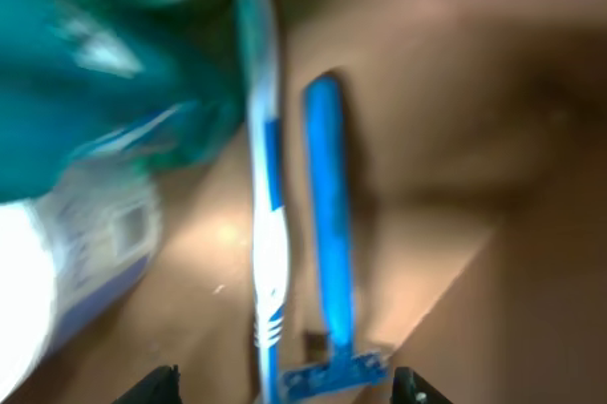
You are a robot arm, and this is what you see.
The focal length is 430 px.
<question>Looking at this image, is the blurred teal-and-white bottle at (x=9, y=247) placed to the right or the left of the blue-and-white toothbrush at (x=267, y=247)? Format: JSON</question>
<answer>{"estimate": "left"}</answer>
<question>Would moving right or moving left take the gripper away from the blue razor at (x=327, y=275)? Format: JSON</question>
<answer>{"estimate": "left"}</answer>
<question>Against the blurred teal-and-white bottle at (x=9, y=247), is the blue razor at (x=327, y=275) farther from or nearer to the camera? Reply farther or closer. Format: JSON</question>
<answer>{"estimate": "farther"}</answer>
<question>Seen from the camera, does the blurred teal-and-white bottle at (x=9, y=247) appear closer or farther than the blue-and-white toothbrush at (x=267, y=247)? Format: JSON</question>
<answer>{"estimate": "closer"}</answer>
